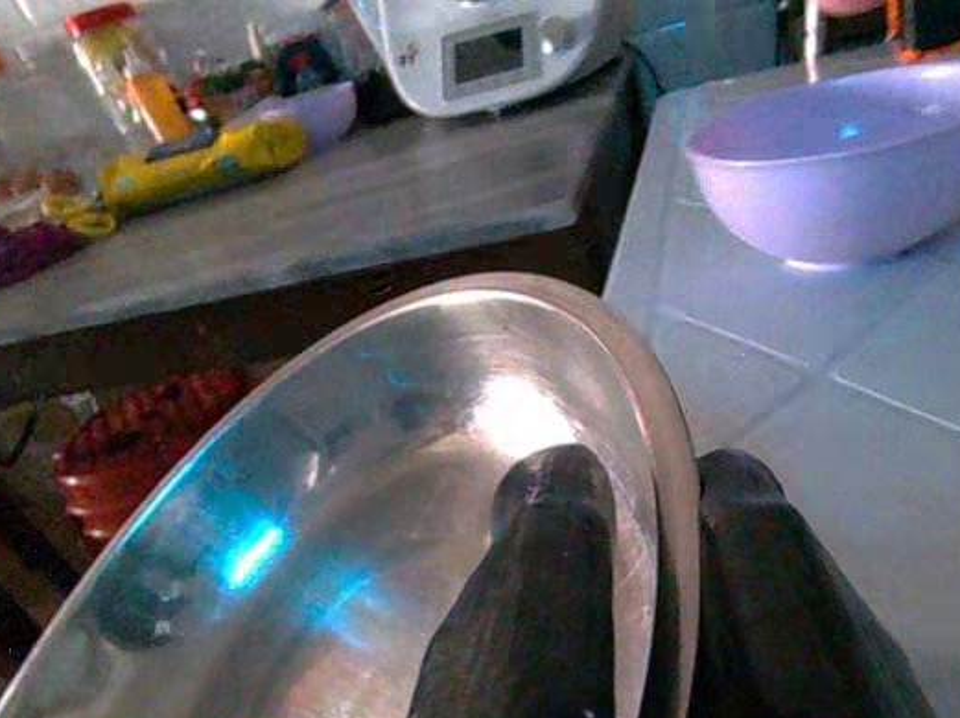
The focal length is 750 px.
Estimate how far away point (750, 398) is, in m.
0.271
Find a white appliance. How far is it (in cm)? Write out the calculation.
Pixel: (459, 56)
Edges: (382, 57), (610, 57)
Span in the image = 610 - 382 = 228 px
True span ≈ 27.4 cm
Distance = focal length · true span / span in the image = 750 · 27.4 / 228 = 90.1 cm
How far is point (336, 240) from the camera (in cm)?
63.2
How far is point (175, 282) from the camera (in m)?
0.666
